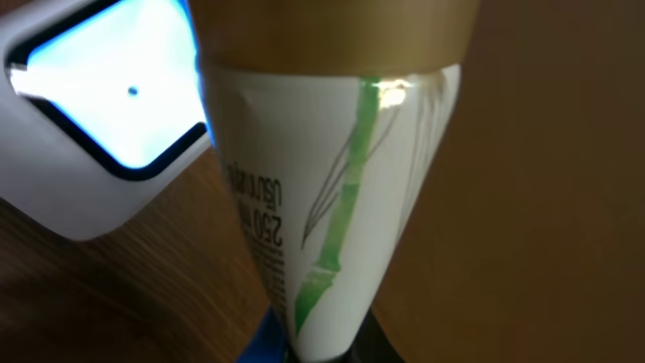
Question: If you measured from the camera, how much farther would the white scanner at (92,132) be than the white tube at (333,203)?
Answer: 3.1in

Question: The surface at (98,202) is how far from the camera?
Answer: 5.6in

Question: Estimate depth: the surface at (74,248).
Answer: 6.9in

Question: depth from camera for the surface at (149,32)
Answer: 5.6in

Question: Estimate how far the white tube at (333,203) lies from the white scanner at (92,132) in the physical scene.
Answer: 5.0in

Question: What's nearer the camera in this picture, the surface at (561,150) or the surface at (97,16)?
Answer: the surface at (97,16)

Question: I'd like the distance from the camera to the surface at (534,205).
Answer: 9.3in

Question: From the camera, how far is the surface at (217,257)?
Answer: 9.5in

